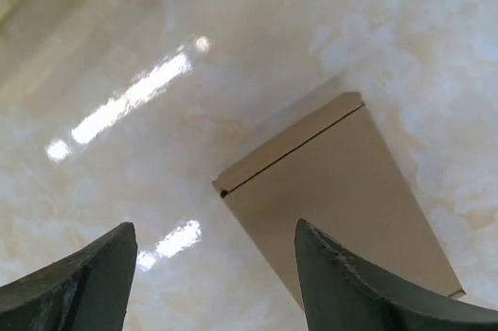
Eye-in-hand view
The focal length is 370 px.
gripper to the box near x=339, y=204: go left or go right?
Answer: right
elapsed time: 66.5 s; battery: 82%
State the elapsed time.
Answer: 66.5 s
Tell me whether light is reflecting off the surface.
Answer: Yes, bright reflections are visible on the surface.
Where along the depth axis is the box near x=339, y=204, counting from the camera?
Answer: approx. 187 mm
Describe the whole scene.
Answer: The camera looks down at a shiny cream surface with a faint tan marbled pattern and bright streaks of reflected light. A brown cardboard box lies at an angle on the right side. Two black gripper fingers reach in from the bottom edge.
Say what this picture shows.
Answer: A plain brown cardboard box sits on a glossy, marbled surface, with two dark gripper fingers at the bottom edge of the view.
